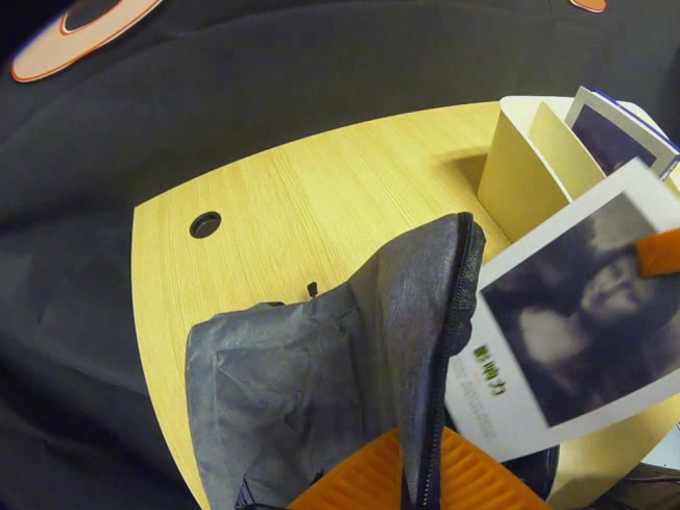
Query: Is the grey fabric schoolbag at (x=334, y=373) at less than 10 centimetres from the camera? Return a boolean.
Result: false
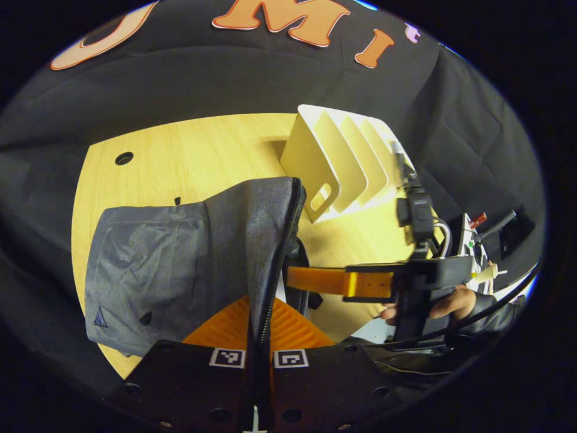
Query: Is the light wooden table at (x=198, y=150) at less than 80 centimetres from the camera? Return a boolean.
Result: true
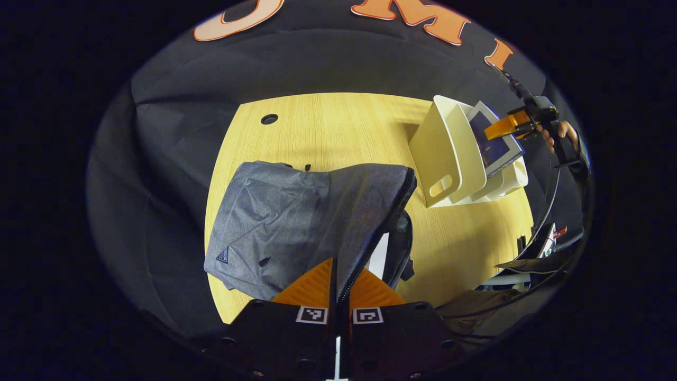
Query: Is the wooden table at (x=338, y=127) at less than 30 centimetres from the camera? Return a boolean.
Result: false
